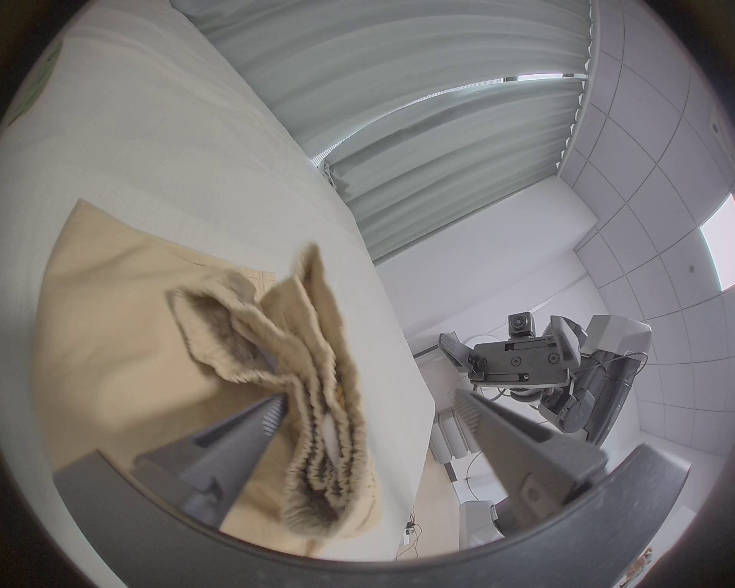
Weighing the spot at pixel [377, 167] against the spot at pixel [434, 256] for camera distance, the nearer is the spot at pixel [377, 167].
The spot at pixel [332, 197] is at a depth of 103.5 cm.
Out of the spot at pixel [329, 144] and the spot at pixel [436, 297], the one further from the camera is the spot at pixel [436, 297].
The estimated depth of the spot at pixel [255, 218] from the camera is 26.5 cm.
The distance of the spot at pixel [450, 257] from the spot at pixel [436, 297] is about 46.0 cm.
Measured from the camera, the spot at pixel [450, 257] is 201.8 cm away.
